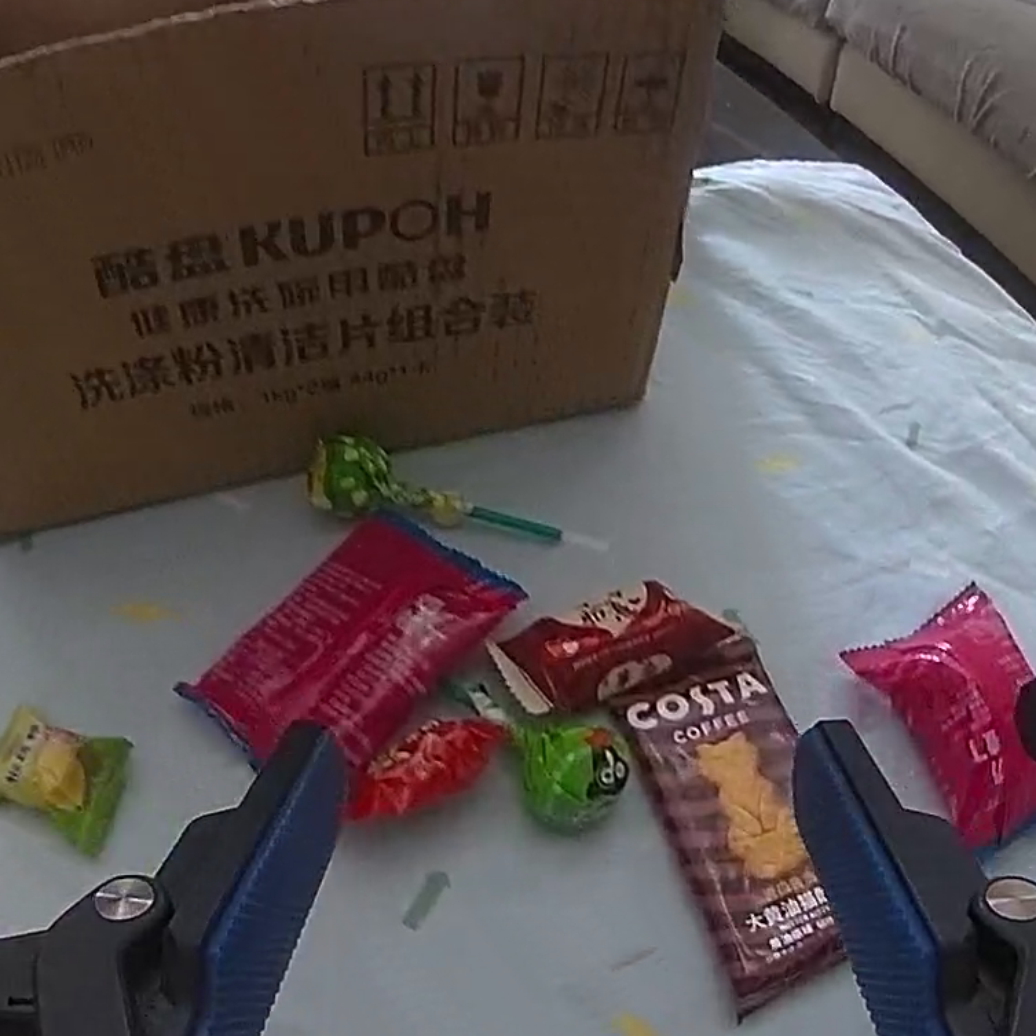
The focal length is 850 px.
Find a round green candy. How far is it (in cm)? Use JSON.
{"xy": [570, 775], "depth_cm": 17.9}
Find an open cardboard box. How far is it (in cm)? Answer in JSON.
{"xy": [301, 241], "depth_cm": 19.5}
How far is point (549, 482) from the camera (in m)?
0.267
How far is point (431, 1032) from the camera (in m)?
0.157
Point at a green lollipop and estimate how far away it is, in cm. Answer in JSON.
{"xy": [358, 476], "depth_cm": 23.8}
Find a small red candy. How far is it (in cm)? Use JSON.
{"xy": [428, 762], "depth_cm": 18.0}
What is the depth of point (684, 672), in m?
0.220
